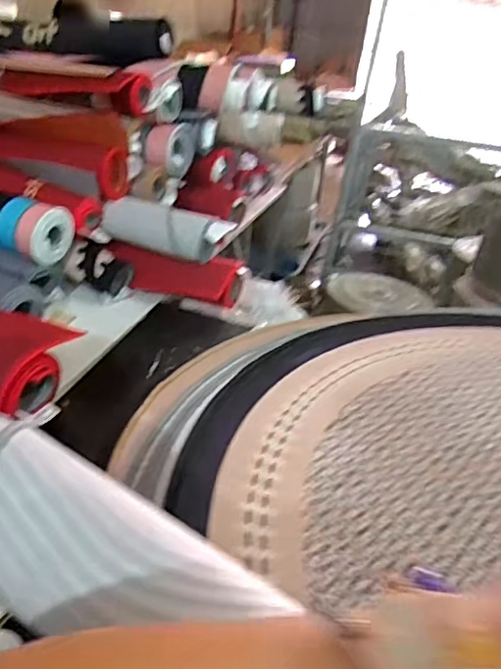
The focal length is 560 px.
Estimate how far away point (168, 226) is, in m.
1.319
